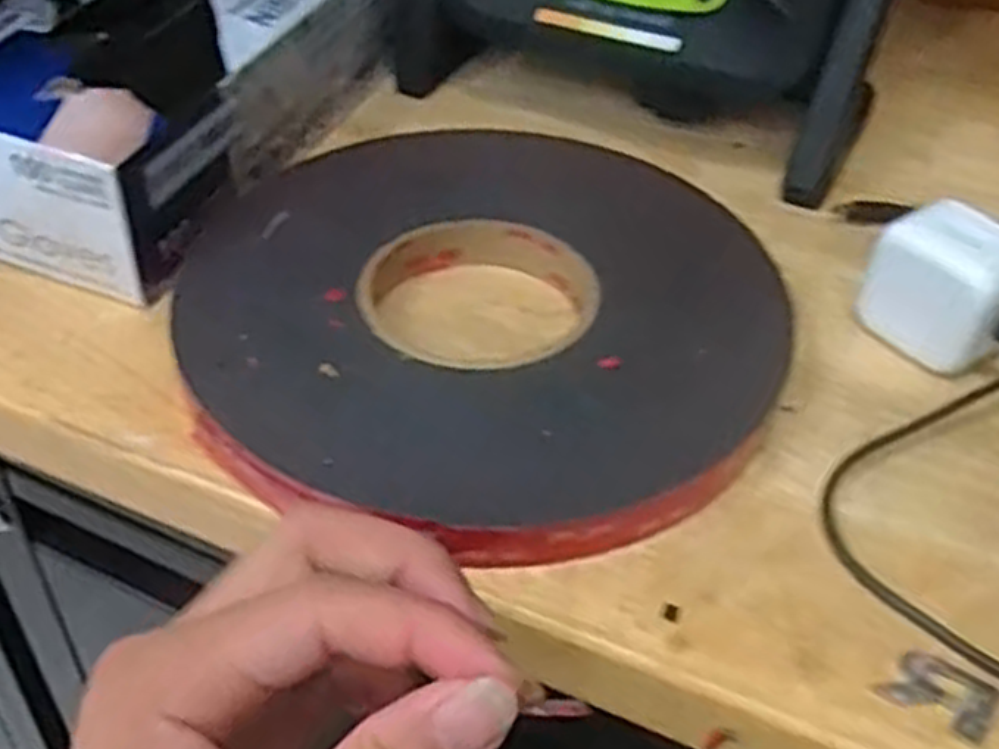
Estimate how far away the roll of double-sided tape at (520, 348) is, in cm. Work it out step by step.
Endpoints: (169, 340), (792, 340)
Real size ≈ 22.1 cm
Apparent size = 792 − 169 = 623 px
Focal length ≈ 1090 px
Depth = focal length × real size ÷ apparent size = 1090 × 22.1 ÷ 623 = 38.7 cm
